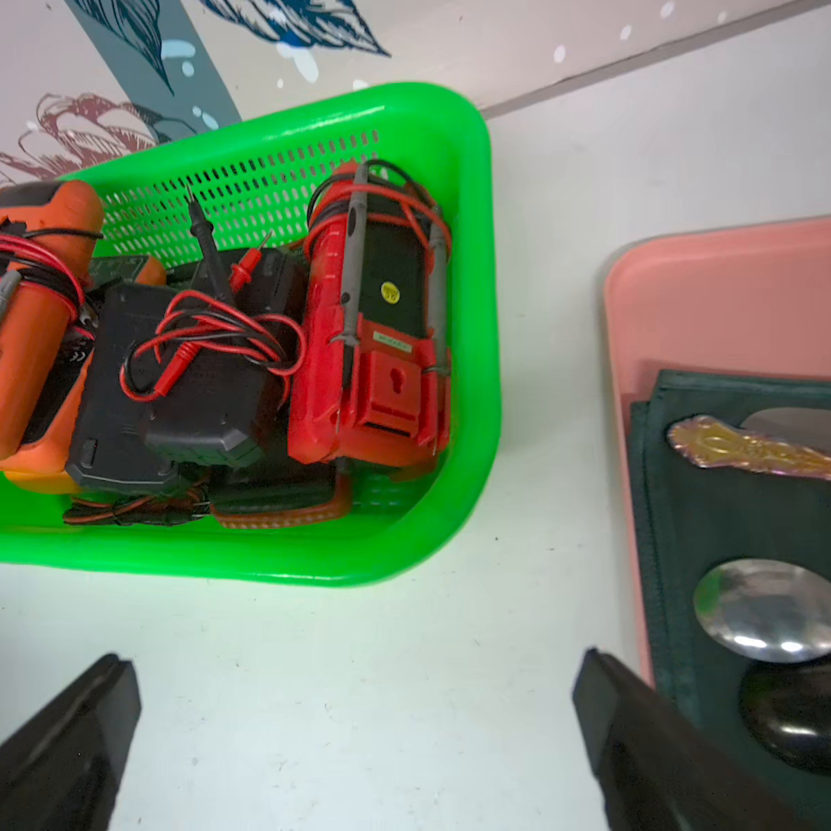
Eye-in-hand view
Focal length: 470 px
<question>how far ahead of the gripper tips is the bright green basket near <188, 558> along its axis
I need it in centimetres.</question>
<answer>8.7 centimetres from the fingertips.</answer>
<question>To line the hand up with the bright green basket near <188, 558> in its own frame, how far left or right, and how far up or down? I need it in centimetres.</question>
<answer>You'd move 7.1 centimetres to the left and 5.2 centimetres down.</answer>
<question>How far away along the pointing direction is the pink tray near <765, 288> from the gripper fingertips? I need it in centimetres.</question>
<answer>19.8 centimetres.</answer>
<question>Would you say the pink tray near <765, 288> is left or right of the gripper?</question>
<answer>Right, I think.</answer>
